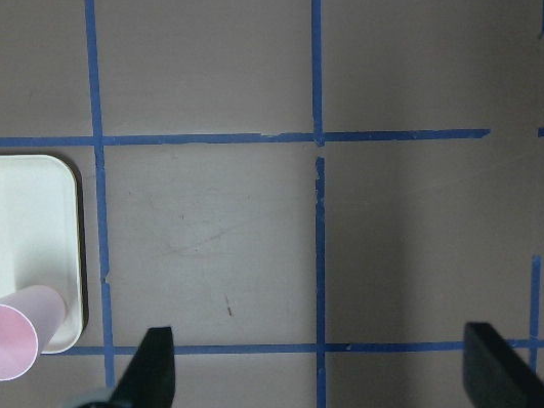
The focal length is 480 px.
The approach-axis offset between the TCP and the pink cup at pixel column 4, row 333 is 29.3 centimetres.
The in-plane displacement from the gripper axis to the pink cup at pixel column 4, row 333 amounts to 28.7 centimetres to the left and 14.5 centimetres down.
